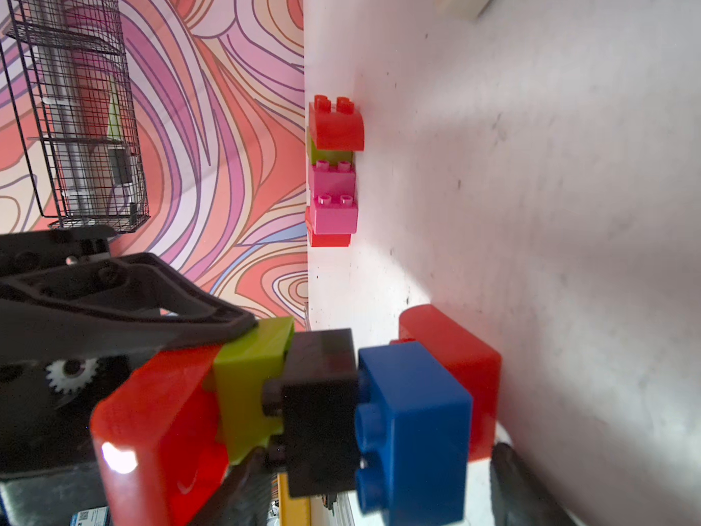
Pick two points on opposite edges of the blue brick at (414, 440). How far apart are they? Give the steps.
Physical span ≈ 2.5 cm
Edge pixels: (357, 440), (468, 440)
Apparent span = 468 − 357 = 111 px
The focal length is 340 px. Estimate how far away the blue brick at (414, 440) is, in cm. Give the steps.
Distance from the camera = focal length × physical span ÷ apparent span = 340 × 2.5 ÷ 111 = 7.7 cm
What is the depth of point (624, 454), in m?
0.07
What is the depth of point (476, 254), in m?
0.11
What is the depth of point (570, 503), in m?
0.08
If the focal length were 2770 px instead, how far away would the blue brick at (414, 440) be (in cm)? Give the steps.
Distance from the camera = focal length × physical span ÷ apparent span = 2770 × 2.5 ÷ 111 = 62.4 cm
